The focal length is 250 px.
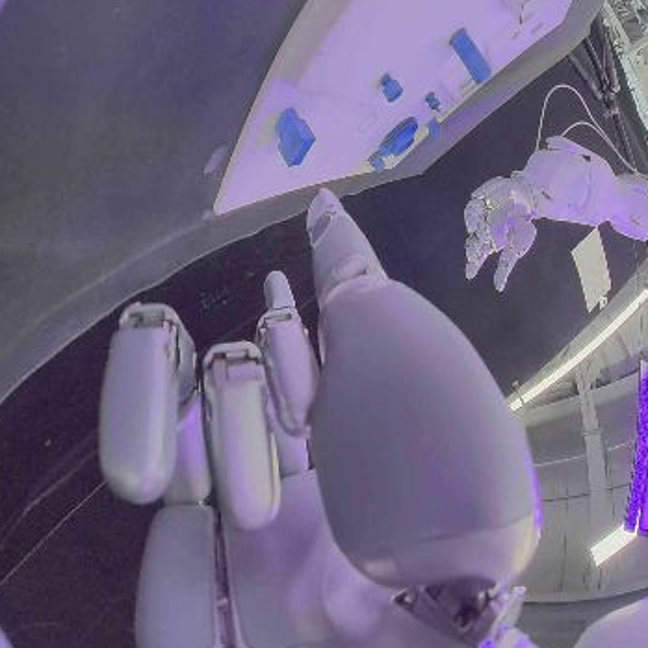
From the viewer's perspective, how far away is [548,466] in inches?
81.90

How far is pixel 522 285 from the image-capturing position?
942 millimetres

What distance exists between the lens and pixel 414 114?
263 mm

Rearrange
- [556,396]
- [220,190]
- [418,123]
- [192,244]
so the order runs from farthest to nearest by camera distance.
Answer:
[556,396]
[418,123]
[192,244]
[220,190]

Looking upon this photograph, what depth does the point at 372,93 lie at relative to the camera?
155 mm

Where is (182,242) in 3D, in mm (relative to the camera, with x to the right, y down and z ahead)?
(-124, -56, 198)

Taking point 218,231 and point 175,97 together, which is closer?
point 175,97

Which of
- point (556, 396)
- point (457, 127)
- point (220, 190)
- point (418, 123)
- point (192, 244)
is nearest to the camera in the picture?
point (220, 190)

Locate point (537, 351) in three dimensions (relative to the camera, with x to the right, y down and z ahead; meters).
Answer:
(1.074, 0.123, 0.978)

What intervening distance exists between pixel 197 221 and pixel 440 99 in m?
0.309

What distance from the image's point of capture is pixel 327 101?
5.97 inches

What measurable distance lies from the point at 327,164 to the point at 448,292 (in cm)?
98.6

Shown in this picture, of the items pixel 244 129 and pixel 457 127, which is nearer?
pixel 244 129

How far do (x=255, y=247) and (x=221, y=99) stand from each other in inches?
28.44

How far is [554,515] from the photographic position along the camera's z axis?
1712mm

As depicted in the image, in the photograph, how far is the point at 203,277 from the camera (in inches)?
26.79

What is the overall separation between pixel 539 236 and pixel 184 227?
4.351 ft

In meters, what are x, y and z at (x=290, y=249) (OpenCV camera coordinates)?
(-0.121, -0.212, 0.883)

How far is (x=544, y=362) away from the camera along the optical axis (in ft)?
3.190

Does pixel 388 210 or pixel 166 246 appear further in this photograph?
pixel 388 210

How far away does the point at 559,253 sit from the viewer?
2.767 feet

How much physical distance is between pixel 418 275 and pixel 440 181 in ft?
1.172

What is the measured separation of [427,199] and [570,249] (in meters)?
0.771
